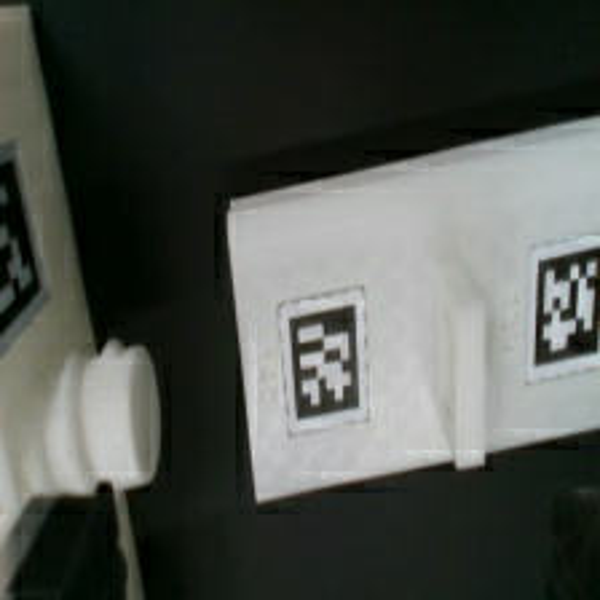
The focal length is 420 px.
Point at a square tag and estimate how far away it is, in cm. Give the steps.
Pixel: (322, 338)
Opposite edges: (285, 364), (365, 358)
Apparent size = sqrt((365 - 285)^2 + (364 - 358)^2) = 80 px
Actual size: about 2.5 cm
Distance from the camera = focal length * actual size / apparent size = 420 * 2.5 / 80 = 13.1 cm
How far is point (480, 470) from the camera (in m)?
0.154
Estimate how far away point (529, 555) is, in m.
0.162
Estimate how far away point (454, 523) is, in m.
0.159
